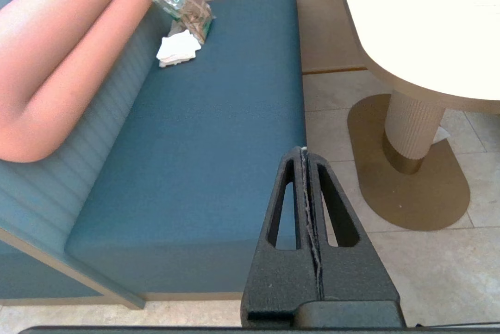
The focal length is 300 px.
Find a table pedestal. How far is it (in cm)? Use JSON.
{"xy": [414, 187], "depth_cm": 113.4}
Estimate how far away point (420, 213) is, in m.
1.064
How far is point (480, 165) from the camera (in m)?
1.173
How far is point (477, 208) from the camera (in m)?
1.067
